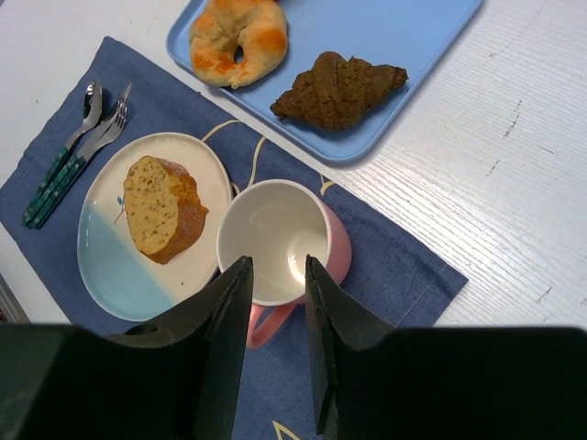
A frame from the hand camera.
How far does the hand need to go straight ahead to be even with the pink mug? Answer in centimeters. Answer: 9
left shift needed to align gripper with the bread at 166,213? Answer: Yes.
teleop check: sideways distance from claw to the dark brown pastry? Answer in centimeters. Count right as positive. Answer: 4
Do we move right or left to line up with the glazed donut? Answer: left
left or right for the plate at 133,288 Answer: left
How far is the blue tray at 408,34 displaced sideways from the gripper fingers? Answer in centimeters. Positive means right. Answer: 11
